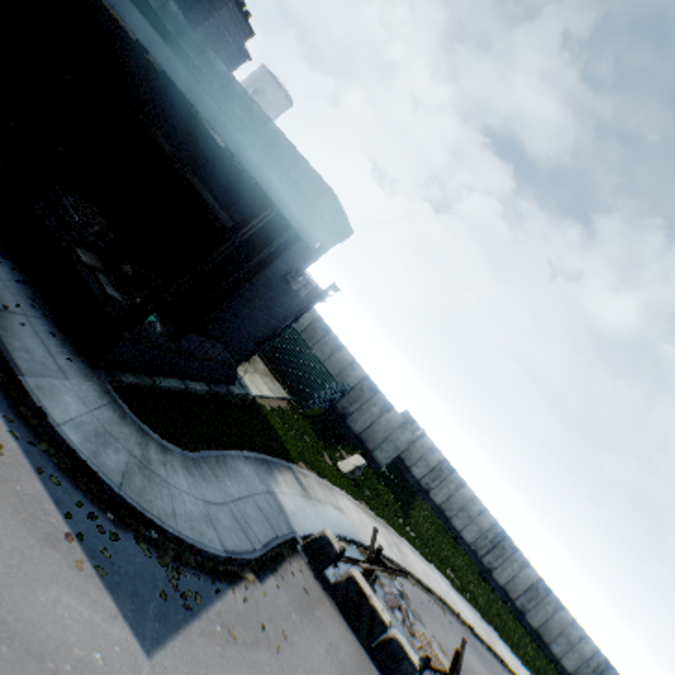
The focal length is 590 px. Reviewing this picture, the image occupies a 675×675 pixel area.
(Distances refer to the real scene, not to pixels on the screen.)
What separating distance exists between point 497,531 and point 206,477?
36.8 m

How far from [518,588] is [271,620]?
37.9 m

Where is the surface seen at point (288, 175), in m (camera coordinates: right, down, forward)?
(-1.45, -4.92, 17.47)

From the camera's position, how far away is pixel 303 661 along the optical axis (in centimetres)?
1326

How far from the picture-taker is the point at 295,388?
31.3 metres

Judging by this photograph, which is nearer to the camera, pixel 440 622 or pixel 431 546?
pixel 440 622

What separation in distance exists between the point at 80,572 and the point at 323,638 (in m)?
7.59

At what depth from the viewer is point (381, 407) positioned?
3677 cm

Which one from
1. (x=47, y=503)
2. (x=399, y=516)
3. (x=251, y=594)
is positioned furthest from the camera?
(x=399, y=516)

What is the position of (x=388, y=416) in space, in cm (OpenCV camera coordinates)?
(316, 463, 3664)

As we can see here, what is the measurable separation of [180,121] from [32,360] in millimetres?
9790

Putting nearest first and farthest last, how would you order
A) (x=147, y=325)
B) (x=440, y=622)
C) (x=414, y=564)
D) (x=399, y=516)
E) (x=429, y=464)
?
1. (x=147, y=325)
2. (x=440, y=622)
3. (x=414, y=564)
4. (x=399, y=516)
5. (x=429, y=464)

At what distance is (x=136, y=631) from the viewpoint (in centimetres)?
944

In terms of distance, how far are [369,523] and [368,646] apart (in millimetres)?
9653

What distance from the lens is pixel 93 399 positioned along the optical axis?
12.8 meters

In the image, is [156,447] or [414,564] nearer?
[156,447]

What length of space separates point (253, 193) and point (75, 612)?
12126 mm

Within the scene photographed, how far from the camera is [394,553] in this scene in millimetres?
26361

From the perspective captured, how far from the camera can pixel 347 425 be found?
121 feet

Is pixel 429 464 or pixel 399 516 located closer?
pixel 399 516

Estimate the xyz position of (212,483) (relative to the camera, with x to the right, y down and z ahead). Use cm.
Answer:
(-305, 350, 1505)

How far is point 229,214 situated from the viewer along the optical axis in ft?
57.8

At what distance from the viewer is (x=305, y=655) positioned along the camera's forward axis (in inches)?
532
